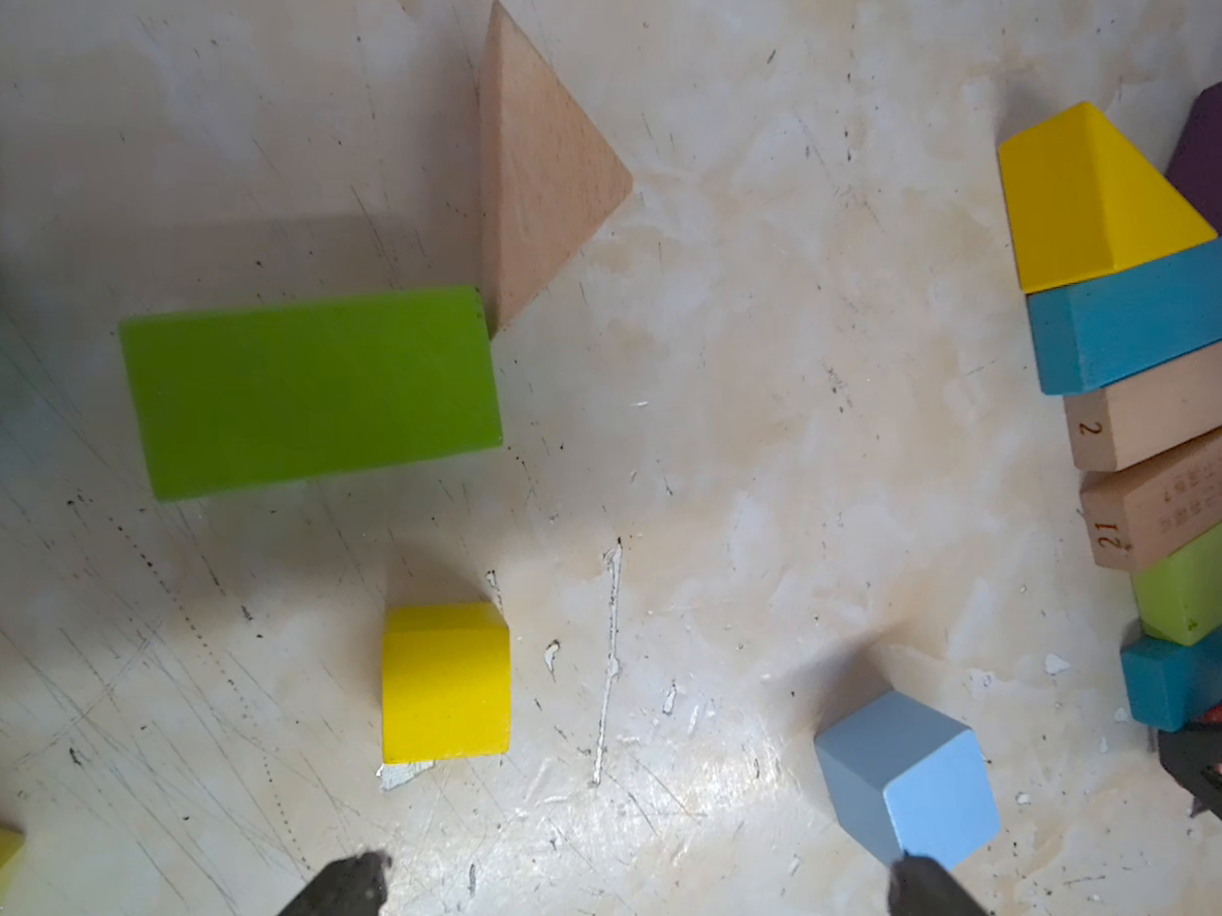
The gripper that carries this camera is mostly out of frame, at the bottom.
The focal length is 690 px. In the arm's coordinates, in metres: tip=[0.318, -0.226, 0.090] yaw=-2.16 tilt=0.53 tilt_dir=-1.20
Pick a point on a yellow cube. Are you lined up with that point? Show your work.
Yellow cube: pixel (446, 684)
Where the gripper would land: (520, 717)
Gap right in the picture ≈ -0.019 m
Gap up in the picture ≈ 0.016 m
Picture right, in the arm's axes = (cos(yaw), sin(yaw)) = (cos(-2.16), sin(-2.16)) = (-0.556, -0.831)
Picture up, in the arm's axes = (-sin(yaw), cos(yaw)) = (0.831, -0.556)
Move = gap right × picture right + gap up × picture up = -0.019 × (-0.556, -0.831) + 0.016 × (0.831, -0.556) = (0.024, 0.007) m
New position = tip + move = (0.318, -0.226) + (0.024, 0.007) = (0.342, -0.219) m
Distance to move = √(0.024² + 0.007²) = 0.025 m
Lined up (within 0.02 m)? 0.025 ≥ 0.02, so no
